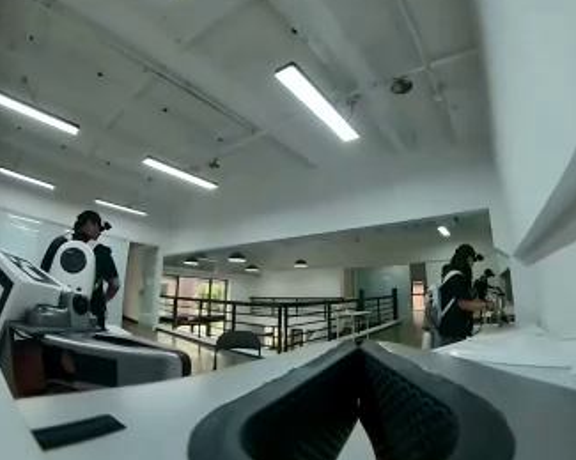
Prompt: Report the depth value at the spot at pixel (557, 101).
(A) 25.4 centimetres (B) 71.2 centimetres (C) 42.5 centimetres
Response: C

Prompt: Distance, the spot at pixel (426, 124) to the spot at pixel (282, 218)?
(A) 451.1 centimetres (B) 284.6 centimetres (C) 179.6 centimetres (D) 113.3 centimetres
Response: B

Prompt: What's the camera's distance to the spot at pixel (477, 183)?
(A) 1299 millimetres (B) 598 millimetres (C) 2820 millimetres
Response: C

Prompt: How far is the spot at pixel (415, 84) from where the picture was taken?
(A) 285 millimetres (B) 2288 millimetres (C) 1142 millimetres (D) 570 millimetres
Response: B

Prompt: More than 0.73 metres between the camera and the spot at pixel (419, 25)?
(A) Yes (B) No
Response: A

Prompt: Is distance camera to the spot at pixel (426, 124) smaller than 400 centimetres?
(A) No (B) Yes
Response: B

